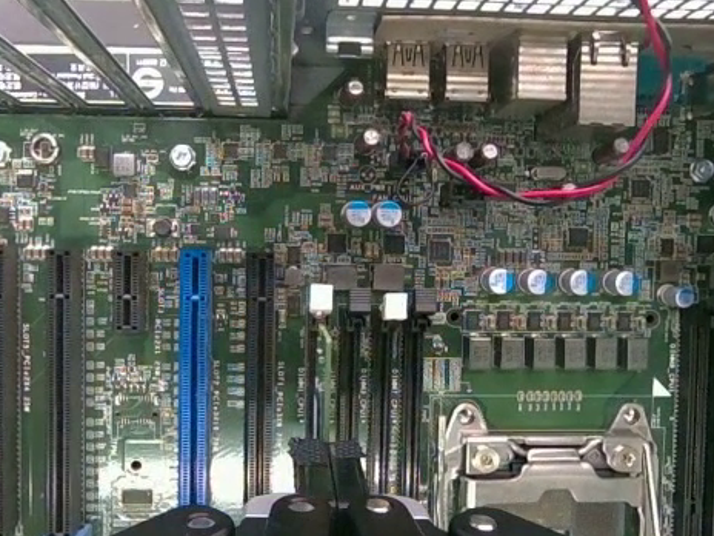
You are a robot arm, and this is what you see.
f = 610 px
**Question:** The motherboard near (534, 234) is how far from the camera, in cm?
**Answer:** 20.5 cm

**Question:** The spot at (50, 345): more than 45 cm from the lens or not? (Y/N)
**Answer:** N

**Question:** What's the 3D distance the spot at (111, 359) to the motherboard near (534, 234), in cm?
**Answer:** 14.3 cm

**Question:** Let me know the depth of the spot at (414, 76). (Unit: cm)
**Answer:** 18.2 cm

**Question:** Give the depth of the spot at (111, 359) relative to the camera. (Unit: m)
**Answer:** 0.188 m

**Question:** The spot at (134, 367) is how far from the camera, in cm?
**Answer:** 18.9 cm

